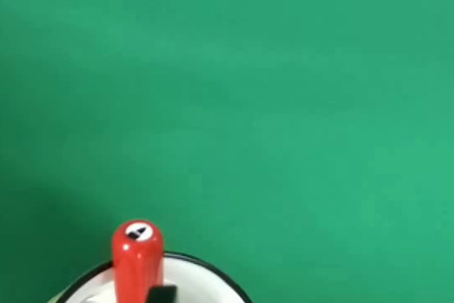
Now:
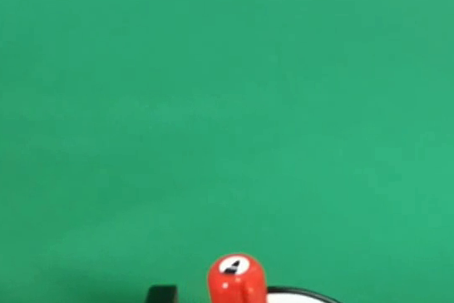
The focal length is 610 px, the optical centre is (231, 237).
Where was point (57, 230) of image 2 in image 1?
[26, 134]
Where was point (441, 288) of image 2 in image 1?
[367, 285]
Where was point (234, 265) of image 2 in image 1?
[138, 231]
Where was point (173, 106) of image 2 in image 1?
[172, 44]
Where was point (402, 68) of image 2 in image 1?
[413, 66]
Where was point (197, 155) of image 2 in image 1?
[180, 98]
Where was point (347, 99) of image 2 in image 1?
[346, 83]
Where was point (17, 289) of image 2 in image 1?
out of view
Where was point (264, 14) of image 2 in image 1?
out of view
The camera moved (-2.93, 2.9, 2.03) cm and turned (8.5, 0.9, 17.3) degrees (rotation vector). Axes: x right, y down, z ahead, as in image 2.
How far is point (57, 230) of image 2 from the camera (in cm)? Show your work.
In image 1: (26, 134)
Lens distortion: small
Without the rotation = (26, 134) rotated by (-8.5, -0.9, -17.3) degrees = (9, 290)
Parallax in y = 290 - 230 = 60 px
Pixels from centre = 290 - 237 = 53 px
Depth = (focal length × move down - pixels from centre × move ahead) / parallax = (610 × 2.9 - 53 × 2.03) / 60 = (1769 - 107.59) / 60 = 1661.41 / 60 = 27.7 cm
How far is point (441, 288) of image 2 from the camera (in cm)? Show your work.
In image 1: (367, 285)
Lens distortion: small
Without the rotation = (367, 285) rotated by (-8.5, -0.9, -17.3) degrees = (381, 334)
Parallax in x = 381 - 441 = -60 px
Pixels from centre = 381 - 231 = 150 px
Depth = (focal length × move right - pixels from centre × move ahead) / parallax = (610 × (-2.93) - 150 × 2.03) / (-60) = (-1787.3 - 304.5) / (-60) = -2091.8 / (-60) = 34.9 cm
